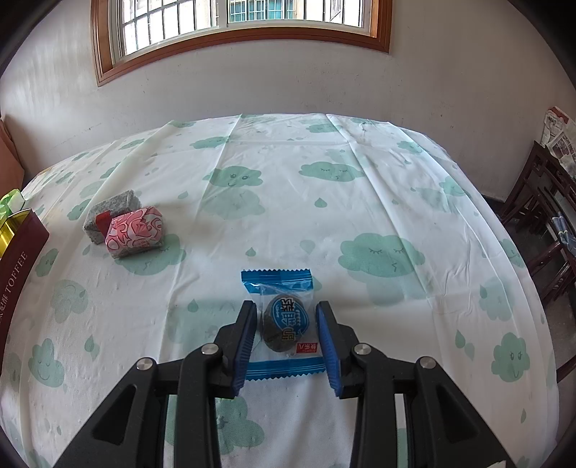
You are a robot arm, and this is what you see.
depth at the spot at [343, 76]:
76.4 cm
which nearer the spot at [352, 298] vs the spot at [271, 67]:
the spot at [352, 298]
estimated depth of the spot at [437, 268]:
14.8 cm
the spot at [252, 315] or the spot at [191, 71] in front:
the spot at [252, 315]
the spot at [324, 391] distance to camera:
9.8 cm
straight-line distance the spot at [437, 268] to the spot at [343, 76]:
102.8 cm
